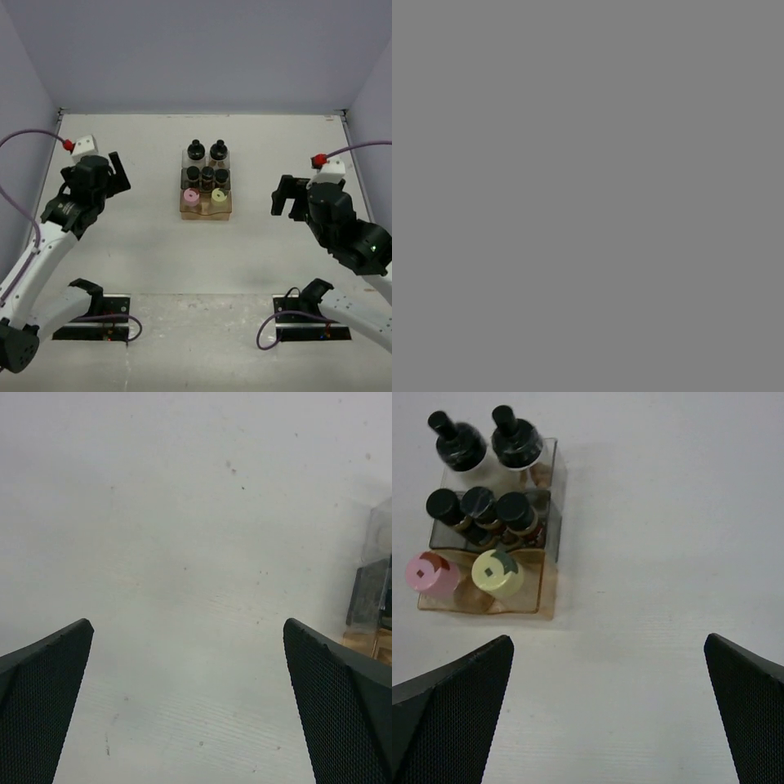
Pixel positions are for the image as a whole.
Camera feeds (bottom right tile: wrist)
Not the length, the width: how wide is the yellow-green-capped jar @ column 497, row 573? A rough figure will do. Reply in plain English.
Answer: Width-wise, the yellow-green-capped jar @ column 497, row 573 comes in at 57mm.
